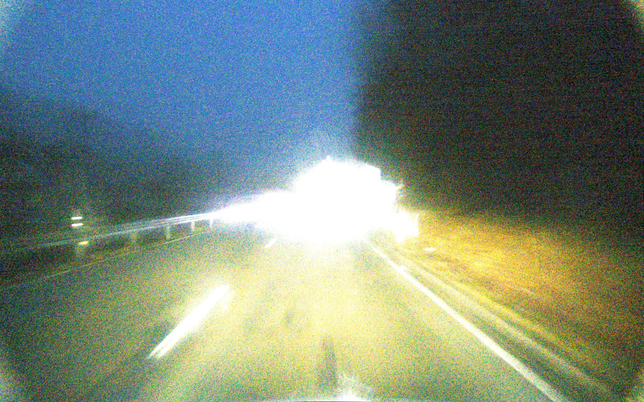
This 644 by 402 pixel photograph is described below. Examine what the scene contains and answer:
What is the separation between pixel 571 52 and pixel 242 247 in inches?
412

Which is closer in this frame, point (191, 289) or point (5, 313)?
point (5, 313)

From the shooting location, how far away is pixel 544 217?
11892 millimetres

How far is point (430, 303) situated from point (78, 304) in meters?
5.05

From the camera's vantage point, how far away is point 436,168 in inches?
871

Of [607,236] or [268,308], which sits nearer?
[268,308]

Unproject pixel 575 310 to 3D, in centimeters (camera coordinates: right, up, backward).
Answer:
(307, -133, -670)

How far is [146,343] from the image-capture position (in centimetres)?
561

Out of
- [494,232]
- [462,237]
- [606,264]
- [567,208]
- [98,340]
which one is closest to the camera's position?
[98,340]

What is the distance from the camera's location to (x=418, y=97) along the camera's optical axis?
2217 cm

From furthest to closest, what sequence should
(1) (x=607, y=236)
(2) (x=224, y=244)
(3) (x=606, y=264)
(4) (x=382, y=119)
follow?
(4) (x=382, y=119)
(2) (x=224, y=244)
(1) (x=607, y=236)
(3) (x=606, y=264)

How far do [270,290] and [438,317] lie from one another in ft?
9.65

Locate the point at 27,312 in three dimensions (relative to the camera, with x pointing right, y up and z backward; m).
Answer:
(-3.98, -1.45, -7.19)

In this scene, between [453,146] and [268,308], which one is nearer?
[268,308]

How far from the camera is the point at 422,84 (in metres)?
26.2

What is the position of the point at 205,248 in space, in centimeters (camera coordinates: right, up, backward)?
(-369, -145, -1635)

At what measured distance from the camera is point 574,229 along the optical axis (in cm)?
978

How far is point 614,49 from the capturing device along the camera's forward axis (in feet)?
38.2

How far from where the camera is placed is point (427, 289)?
29.4ft

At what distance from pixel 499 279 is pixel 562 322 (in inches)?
119

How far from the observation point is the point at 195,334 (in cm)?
629

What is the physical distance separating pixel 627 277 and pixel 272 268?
692 cm

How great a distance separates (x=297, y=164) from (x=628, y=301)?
186ft
